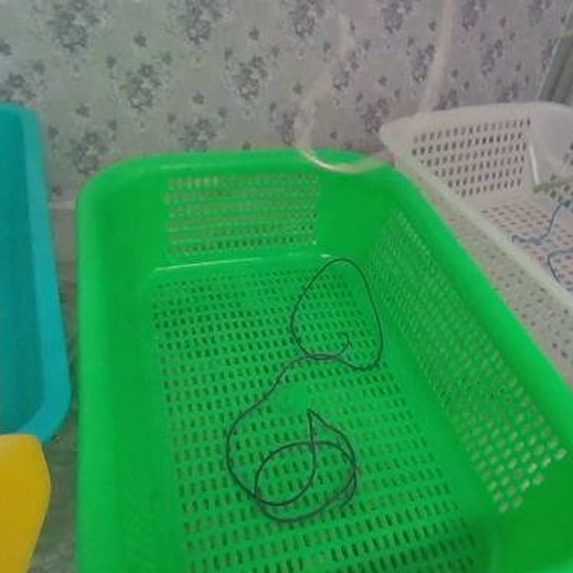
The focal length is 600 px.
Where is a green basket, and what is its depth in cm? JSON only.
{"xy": [474, 514], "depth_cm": 37.5}
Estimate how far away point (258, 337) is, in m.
0.47
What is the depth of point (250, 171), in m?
0.50
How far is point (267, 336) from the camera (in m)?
0.47
